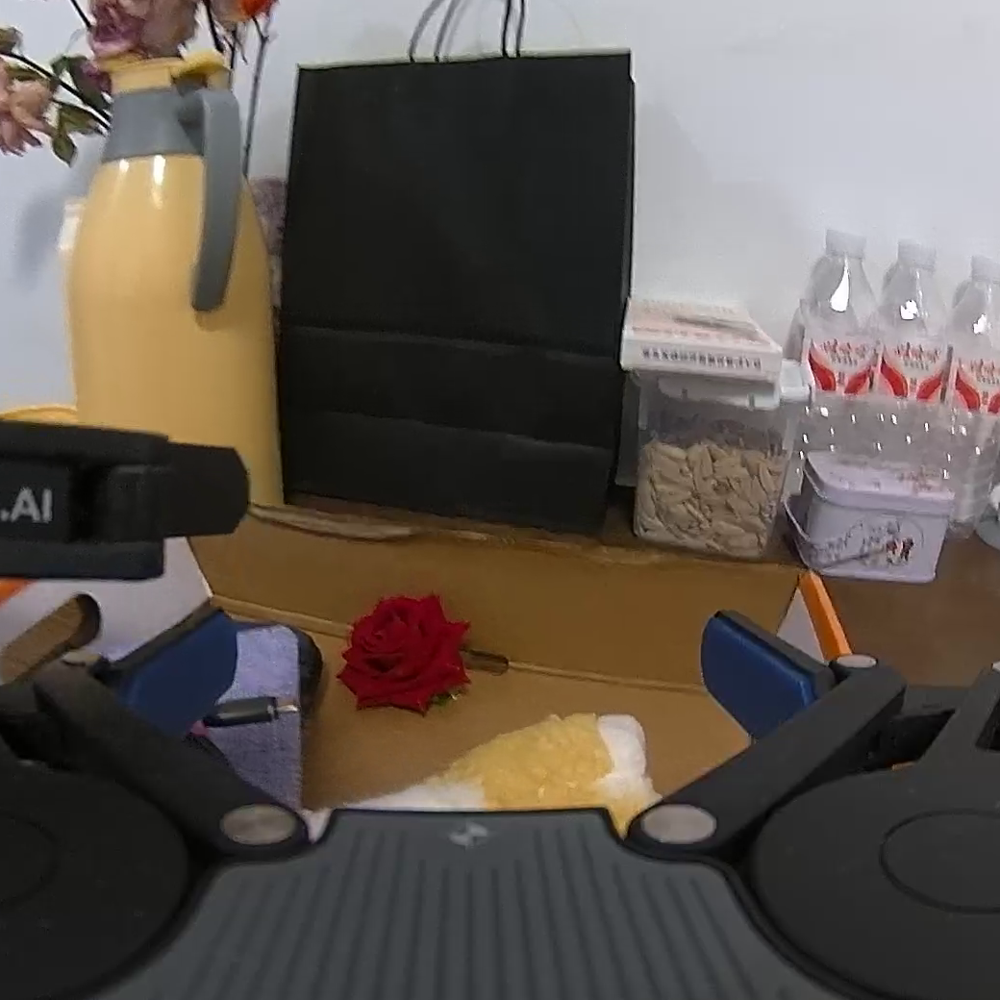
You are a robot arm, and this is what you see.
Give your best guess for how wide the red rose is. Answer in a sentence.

My estimate is 54mm.

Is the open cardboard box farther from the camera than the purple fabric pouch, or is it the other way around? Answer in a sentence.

That would be the open cardboard box.

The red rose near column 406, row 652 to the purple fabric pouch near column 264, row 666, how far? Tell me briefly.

Looks like 64mm.

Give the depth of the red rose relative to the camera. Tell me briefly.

Depth: 301mm.

